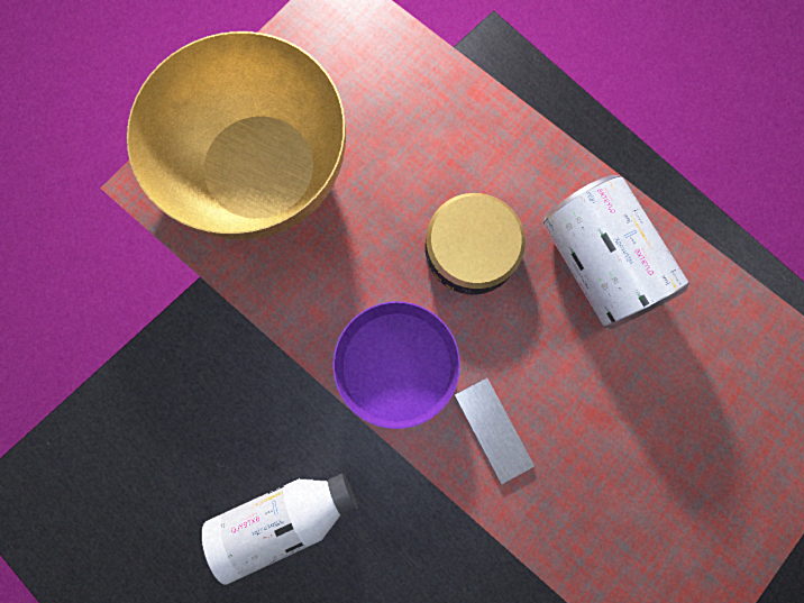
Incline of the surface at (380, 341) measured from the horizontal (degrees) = 0
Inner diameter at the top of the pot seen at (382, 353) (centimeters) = 10
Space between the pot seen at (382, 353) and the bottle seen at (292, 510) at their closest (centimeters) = 5
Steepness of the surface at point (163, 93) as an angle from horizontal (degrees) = 78
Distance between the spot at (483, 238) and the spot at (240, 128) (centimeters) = 25
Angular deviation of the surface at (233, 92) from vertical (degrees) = 40
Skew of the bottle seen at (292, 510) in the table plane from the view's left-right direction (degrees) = 24
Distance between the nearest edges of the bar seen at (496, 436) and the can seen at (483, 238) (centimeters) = 7
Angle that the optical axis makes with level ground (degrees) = 79
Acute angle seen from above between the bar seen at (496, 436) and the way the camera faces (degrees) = 26
